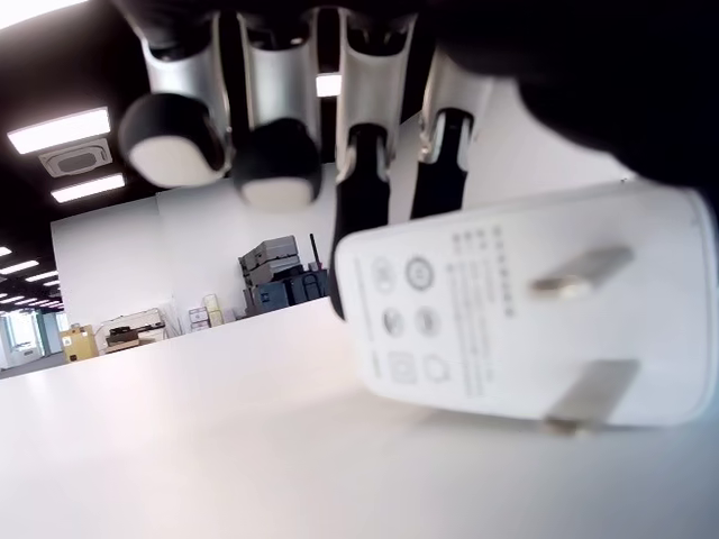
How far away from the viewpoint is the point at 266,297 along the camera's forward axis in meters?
4.725

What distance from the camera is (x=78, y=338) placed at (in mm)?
5185

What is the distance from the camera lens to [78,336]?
518.3cm

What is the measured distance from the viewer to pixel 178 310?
20.024 ft

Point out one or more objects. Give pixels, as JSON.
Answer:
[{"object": "charger", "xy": [528, 309]}]
